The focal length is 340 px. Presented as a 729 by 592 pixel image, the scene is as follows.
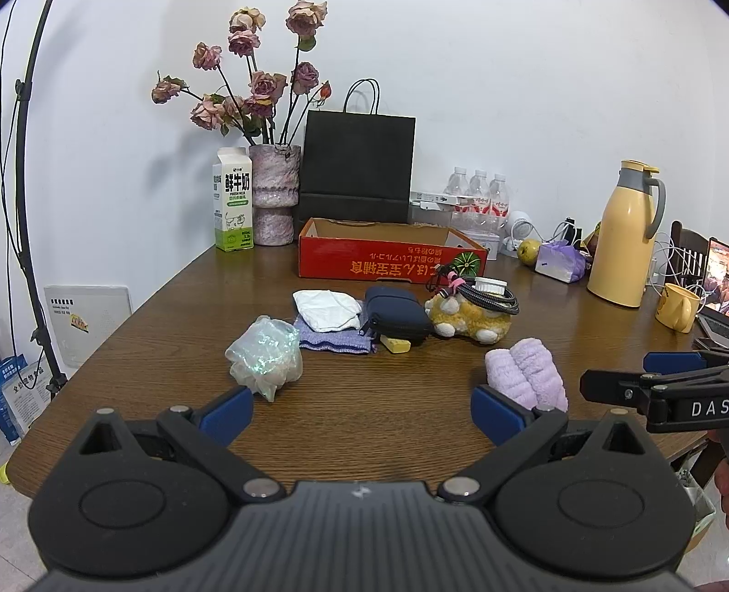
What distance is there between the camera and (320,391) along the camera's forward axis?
11.34 inches

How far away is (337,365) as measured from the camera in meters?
0.329

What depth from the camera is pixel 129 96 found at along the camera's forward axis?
26.86 inches

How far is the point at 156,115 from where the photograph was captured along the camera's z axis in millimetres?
722

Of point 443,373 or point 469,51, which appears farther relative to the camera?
point 469,51

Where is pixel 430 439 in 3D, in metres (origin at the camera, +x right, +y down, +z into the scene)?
(0.050, 0.109, 0.240)

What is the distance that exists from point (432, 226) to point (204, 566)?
798 millimetres

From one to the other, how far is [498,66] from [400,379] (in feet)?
3.076

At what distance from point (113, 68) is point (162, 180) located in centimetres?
43.6

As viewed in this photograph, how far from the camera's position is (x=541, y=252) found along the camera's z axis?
0.730m

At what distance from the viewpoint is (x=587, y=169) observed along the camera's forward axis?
0.891 m

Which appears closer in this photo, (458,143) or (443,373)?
(443,373)

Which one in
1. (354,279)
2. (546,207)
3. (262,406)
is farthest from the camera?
(546,207)

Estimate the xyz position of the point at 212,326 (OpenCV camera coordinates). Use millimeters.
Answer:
(-183, 37, 383)

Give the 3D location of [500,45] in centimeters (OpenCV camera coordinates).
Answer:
(39.7, -73.4, 74.0)

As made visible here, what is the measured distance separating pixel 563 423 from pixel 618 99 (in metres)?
1.333

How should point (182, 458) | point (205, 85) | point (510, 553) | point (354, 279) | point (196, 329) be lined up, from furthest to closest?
point (205, 85), point (354, 279), point (196, 329), point (182, 458), point (510, 553)

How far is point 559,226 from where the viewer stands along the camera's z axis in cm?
95.0

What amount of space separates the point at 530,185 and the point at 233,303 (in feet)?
2.891

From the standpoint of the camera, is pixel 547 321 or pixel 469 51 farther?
pixel 469 51

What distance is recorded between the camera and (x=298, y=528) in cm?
4.6

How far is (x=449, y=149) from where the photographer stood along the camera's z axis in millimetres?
849
